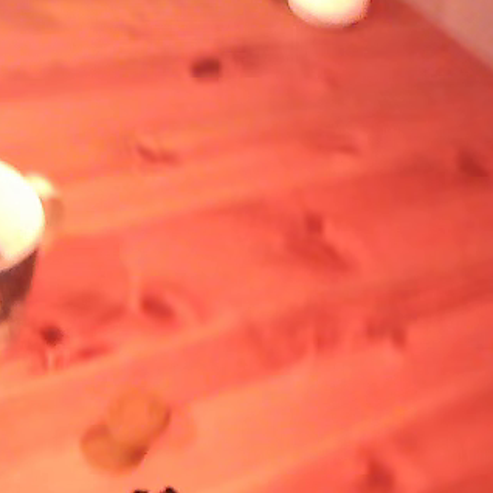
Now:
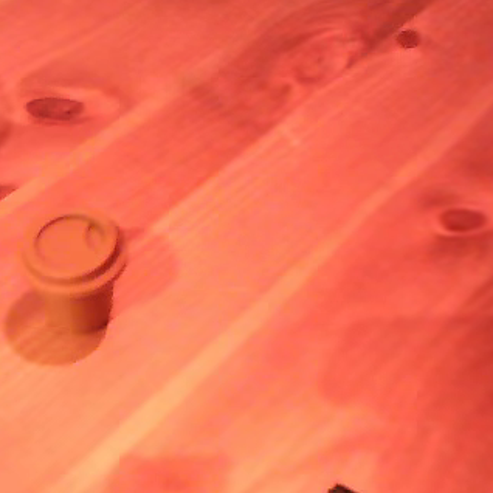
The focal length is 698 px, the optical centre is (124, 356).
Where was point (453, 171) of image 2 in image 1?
[388, 440]
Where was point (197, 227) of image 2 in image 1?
[217, 417]
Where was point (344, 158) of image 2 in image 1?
[324, 406]
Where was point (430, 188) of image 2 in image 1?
[369, 445]
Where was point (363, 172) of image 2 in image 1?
[332, 420]
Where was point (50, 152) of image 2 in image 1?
[144, 335]
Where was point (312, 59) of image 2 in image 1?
[330, 331]
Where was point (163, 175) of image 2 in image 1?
[208, 376]
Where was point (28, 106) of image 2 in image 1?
[141, 298]
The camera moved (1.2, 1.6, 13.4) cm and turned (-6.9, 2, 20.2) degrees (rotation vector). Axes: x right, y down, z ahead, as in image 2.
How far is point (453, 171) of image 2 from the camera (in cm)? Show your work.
Match in image 1: (388, 440)
Lens distortion: small
With the camera's turn undone = (388, 440) rotated by (6.9, -2, -20.2) degrees = (359, 266)
Disparity in y = 266 - 171 = 95 px
Pixels from centre = 266 - 356 = -90 px
Depth = (focal length * move down - pixels from centre * move ahead) / disparity = (698 * 1.6 - (-90) * 13.4) / 95 = (1116.8 - (-1206)) / 95 = 2322.8 / 95 = 24.5 cm
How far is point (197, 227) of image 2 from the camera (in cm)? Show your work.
Match in image 1: (217, 417)
Lens distortion: small
With the camera's turn undone = (217, 417) rotated by (6.9, -2, -20.2) degrees = (193, 303)
Disparity in y = 303 - 227 = 76 px
Pixels from centre = 303 - 356 = -53 px
Depth = (focal length * move down - pixels from centre * move ahead) / disparity = (698 * 1.6 - (-53) * 13.4) / 76 = (1116.8 - (-710.2)) / 76 = 1827 / 76 = 24.0 cm
